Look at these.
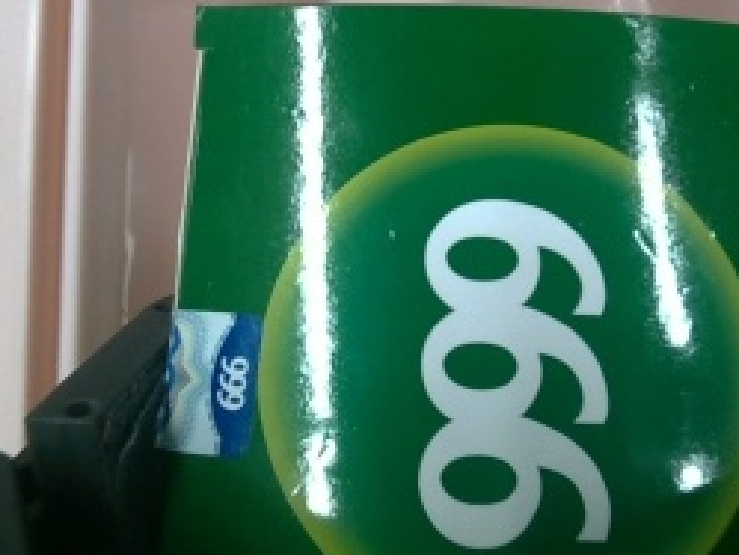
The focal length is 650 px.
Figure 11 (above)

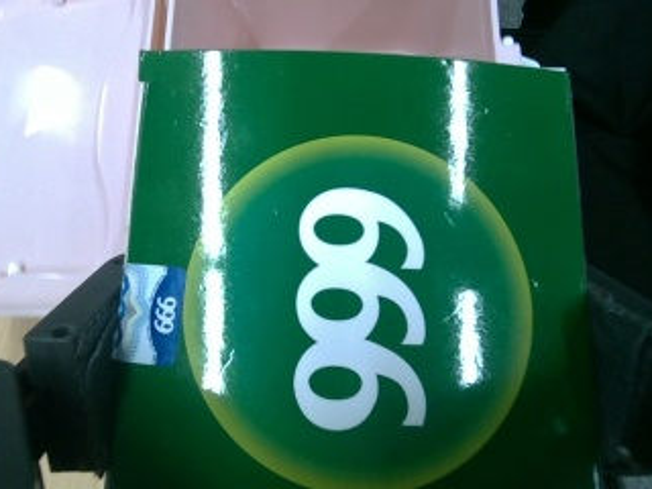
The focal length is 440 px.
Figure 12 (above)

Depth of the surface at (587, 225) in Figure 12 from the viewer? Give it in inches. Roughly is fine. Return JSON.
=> {"answer_in": 13}
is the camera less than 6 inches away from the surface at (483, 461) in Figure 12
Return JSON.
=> {"answer": true}
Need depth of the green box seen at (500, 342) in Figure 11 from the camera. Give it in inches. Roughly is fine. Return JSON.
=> {"answer_in": 3}
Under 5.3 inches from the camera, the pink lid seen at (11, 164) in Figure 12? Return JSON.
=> {"answer": false}
